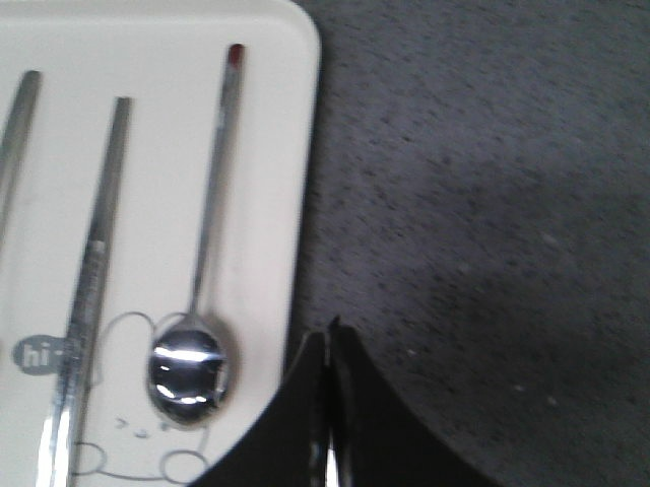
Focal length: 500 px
Could you estimate how far the surface at (186,376) is from the camera? Tell me briefly. It's 21.5 cm away.
What distance separates the spoon at (190,369) from the camera? Tell me briefly. 21.6 cm, roughly.
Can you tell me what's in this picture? A white tray with cartoon-like line drawings holds a metal spoon and other slim utensils on a dark speckled surface, with a dark pointed gripper in the foreground.
I'm checking: the surface at (595,437) further than 9 cm from the camera? Write 1 for yes and 0 for no. 1
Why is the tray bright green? It isn't green; it's white.
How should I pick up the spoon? Grip it by its thin handle.
